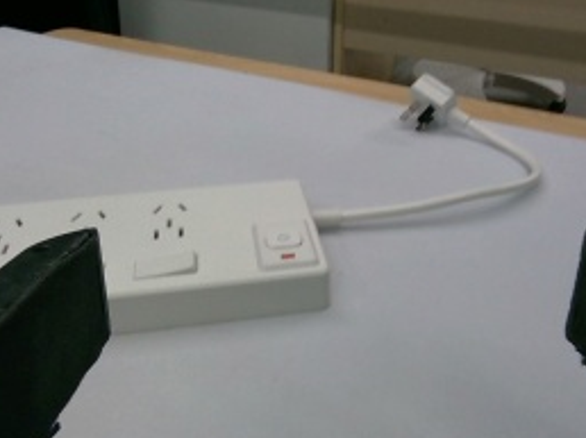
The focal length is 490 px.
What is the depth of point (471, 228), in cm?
29.7
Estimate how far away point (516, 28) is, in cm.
130.5
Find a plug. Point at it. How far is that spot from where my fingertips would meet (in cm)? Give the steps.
Where the fingertips would meet: at (330, 251), depth ≈ 11.2 cm
Plug: at (432, 107), depth ≈ 39.1 cm
Ahead = object depth - fingertip depth = 39.1 - 11.2 = 27.9 cm
Right of the fingertips ≈ 10.3 cm
Down from the fingertips ≈ -9.3 cm
Straight-line distance = √(ahead² + right² + down²) = √(27.9² + 10.3² + (-9.3)²) = 31.2 cm
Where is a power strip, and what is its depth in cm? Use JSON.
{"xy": [214, 257], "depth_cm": 23.9}
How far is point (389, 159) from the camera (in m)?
0.37
